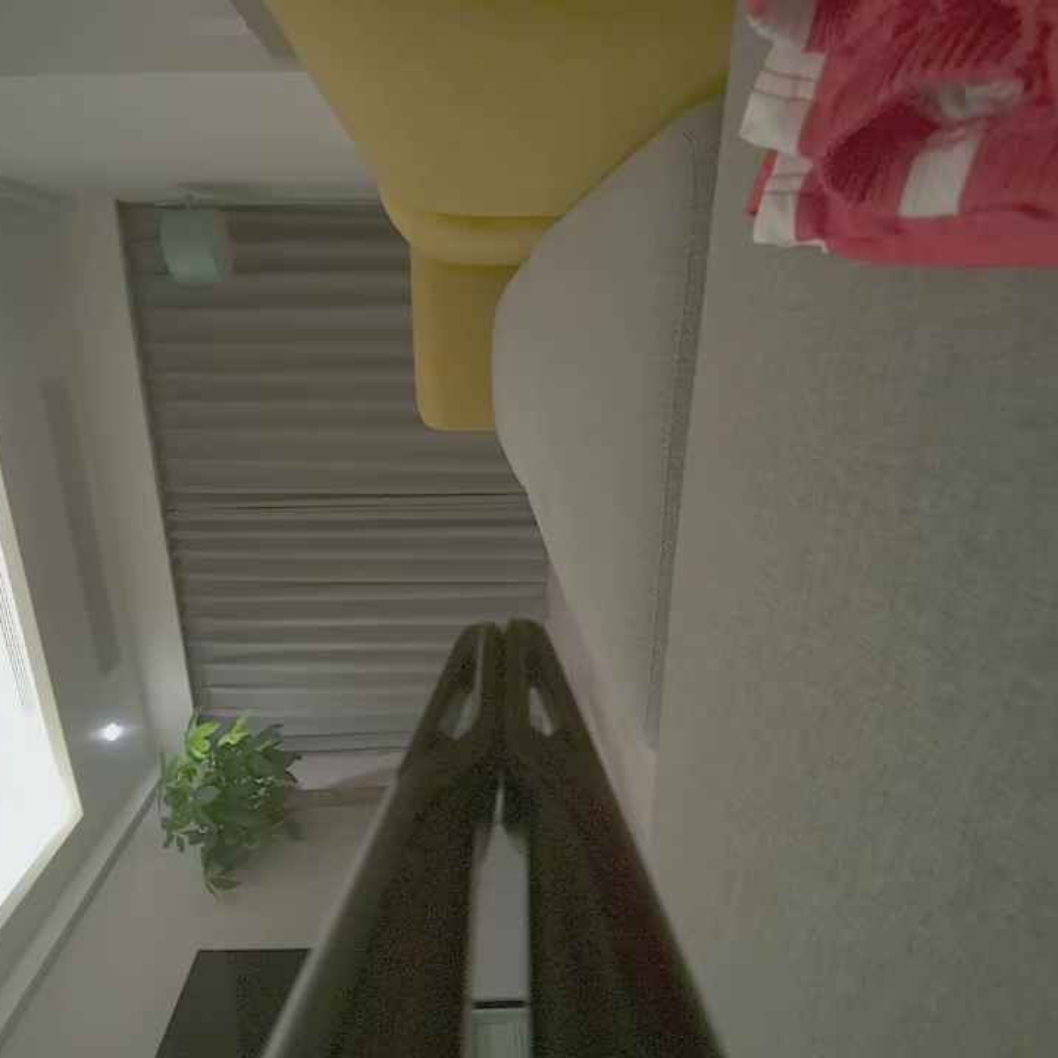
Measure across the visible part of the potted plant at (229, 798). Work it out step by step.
Physical span ≈ 74.7 cm
Opposite edges: (229, 728), (229, 888)
Span in pixels = 888 − 728 = 160 px
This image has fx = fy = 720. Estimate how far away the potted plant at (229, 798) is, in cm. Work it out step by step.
Depth = focal length × physical span ÷ span in pixels = 720 × 74.7 ÷ 160 = 336.1 cm
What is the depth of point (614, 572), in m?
0.668
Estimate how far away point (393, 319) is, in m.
3.481
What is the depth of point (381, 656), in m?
4.136
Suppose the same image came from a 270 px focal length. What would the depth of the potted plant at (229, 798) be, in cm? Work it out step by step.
Depth = focal length × physical span ÷ span in pixels = 270 × 74.7 ÷ 160 = 126.1 cm
